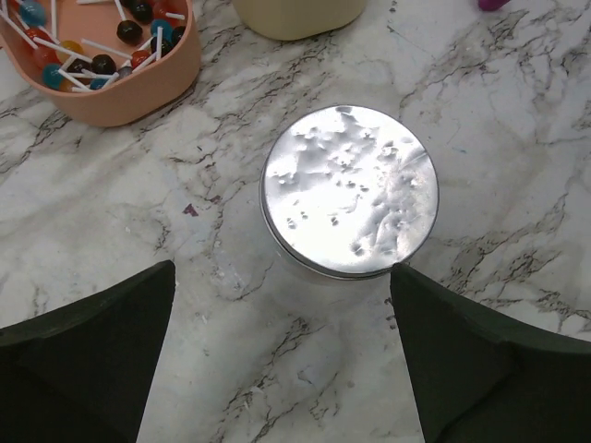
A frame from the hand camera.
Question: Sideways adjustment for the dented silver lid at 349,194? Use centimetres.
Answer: 3 cm right

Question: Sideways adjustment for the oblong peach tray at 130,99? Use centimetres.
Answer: 9 cm left

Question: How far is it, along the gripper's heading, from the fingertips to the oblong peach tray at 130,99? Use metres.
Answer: about 0.11 m

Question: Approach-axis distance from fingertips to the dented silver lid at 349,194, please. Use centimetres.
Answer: about 4 cm

